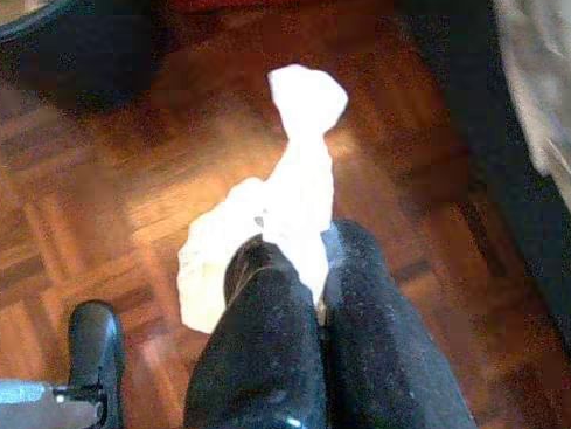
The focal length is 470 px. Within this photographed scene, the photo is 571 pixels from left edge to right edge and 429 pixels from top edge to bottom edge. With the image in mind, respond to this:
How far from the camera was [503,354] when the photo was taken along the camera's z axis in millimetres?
651

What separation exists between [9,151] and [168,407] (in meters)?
0.43

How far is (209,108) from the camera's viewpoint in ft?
2.22

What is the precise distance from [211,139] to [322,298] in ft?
2.04

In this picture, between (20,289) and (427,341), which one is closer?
(427,341)

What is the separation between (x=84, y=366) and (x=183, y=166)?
0.960ft

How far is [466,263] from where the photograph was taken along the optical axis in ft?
2.17

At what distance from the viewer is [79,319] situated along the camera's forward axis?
63.5cm

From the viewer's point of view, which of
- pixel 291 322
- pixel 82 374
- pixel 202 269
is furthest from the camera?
pixel 82 374

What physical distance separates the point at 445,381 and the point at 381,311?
12 millimetres

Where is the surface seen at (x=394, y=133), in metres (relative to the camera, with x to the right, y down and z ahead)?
(0.155, -0.115, 0.674)

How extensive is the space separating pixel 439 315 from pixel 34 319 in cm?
56.3

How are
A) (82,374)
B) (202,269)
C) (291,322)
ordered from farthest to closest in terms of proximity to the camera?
(82,374)
(202,269)
(291,322)

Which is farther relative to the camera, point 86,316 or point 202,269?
point 86,316

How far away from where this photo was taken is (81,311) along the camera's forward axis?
25.14 inches

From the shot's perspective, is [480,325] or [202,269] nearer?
[202,269]

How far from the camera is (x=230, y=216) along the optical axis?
0.10 meters

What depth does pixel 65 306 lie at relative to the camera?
0.66 meters

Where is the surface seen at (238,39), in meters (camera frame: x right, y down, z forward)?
(-0.068, -0.252, 0.685)

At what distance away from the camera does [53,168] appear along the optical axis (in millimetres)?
674

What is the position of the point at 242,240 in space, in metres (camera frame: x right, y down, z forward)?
(-0.009, 0.005, 0.095)

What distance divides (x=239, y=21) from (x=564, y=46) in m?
0.45

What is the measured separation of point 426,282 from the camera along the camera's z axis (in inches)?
26.01
